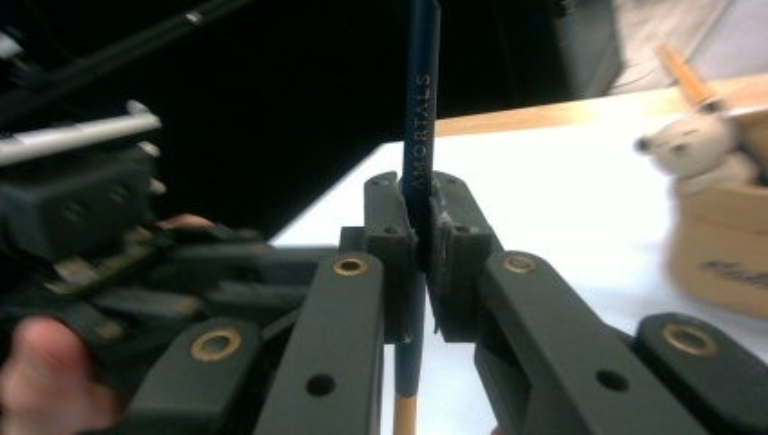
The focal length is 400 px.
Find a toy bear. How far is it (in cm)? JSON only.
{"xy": [694, 149], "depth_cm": 15.6}
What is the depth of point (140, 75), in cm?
95.0
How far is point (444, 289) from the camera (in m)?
0.084
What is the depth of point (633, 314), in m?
0.216
